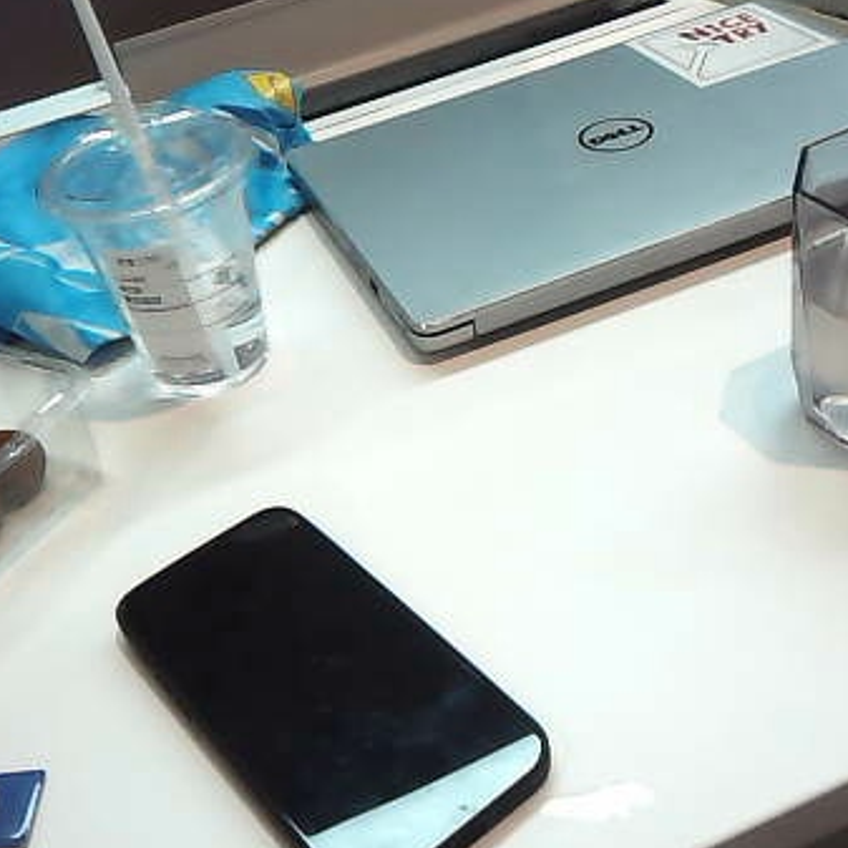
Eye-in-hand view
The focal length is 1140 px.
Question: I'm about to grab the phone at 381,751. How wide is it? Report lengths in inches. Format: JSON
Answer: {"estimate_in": 3.2}

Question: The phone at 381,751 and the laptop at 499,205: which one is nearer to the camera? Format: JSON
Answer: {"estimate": "phone"}

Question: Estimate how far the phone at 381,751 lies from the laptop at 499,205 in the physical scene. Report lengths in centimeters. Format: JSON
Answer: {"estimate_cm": 32.5}

